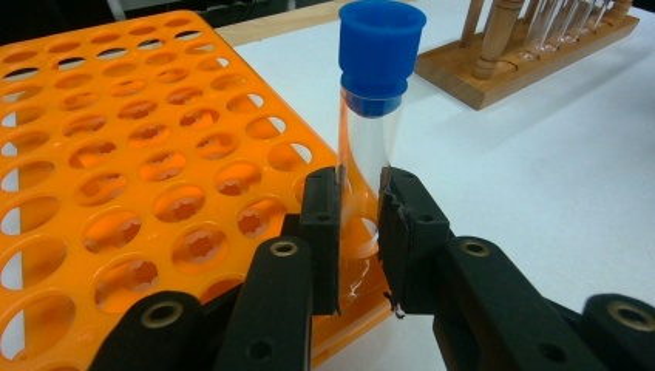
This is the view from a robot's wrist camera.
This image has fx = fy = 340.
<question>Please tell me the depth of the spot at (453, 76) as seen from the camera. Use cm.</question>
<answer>24.8 cm</answer>
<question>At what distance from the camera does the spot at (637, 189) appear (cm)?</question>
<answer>19.2 cm</answer>
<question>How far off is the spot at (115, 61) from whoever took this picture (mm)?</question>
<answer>189 mm</answer>
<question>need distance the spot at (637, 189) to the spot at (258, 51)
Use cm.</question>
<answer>29.1 cm</answer>
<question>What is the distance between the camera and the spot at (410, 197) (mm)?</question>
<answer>83 mm</answer>
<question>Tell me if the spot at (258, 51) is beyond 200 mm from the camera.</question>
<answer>yes</answer>
